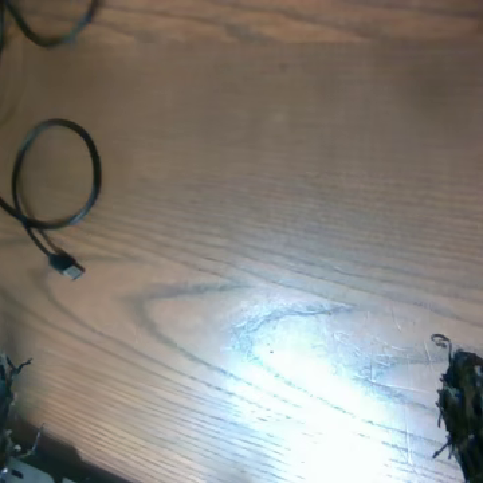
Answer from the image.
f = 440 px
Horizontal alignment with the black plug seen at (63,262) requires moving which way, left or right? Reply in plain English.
From the hand's current position, the black plug seen at (63,262) is to the left.
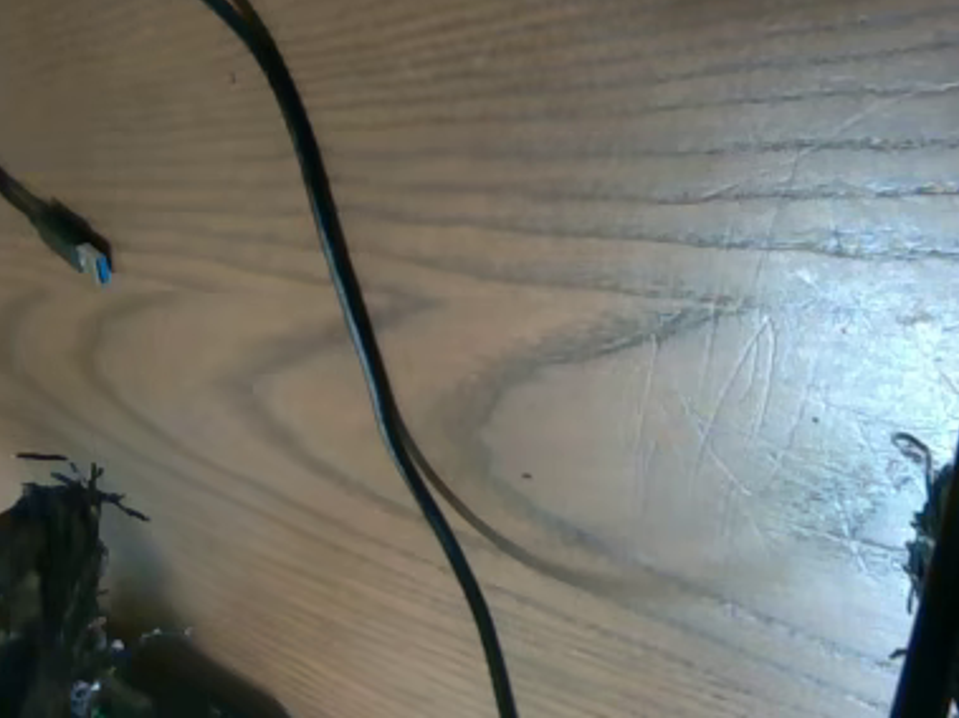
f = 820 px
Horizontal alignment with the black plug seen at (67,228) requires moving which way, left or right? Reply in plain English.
From the hand's current position, the black plug seen at (67,228) is to the left.
